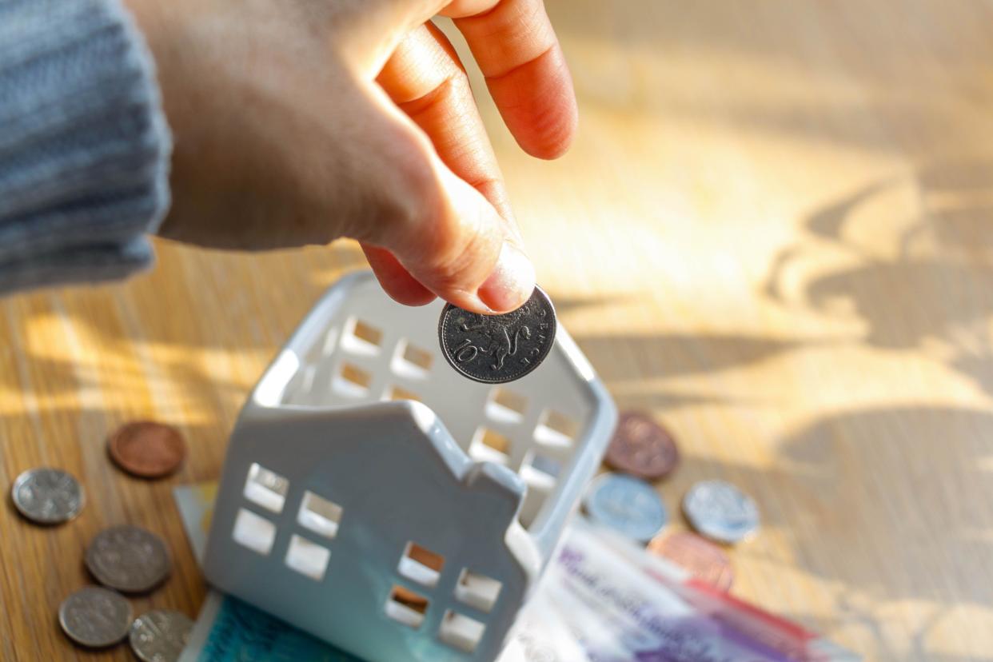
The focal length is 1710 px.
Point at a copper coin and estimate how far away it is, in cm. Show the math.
Pixel: (695, 557)
Opposite edges: (656, 536), (734, 578)
Apparent span = √((734 - 656)² + (578 - 536)²) = 89 px
Real span ≈ 2.3 cm
Distance from the camera = focal length × real span / apparent span = 1710 × 2.3 / 89 = 44.2 cm
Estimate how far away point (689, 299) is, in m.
0.52
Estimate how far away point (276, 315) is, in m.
0.47
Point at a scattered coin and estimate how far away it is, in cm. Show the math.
Pixel: (499, 340)
Opposite edges: (442, 350), (555, 328)
Apparent span = √((555 - 442)² + (350 - 328)²) = 115 px
Real span ≈ 2.6 cm
Distance from the camera = focal length × real span / apparent span = 1710 × 2.6 / 115 = 38.7 cm
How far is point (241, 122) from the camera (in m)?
0.30
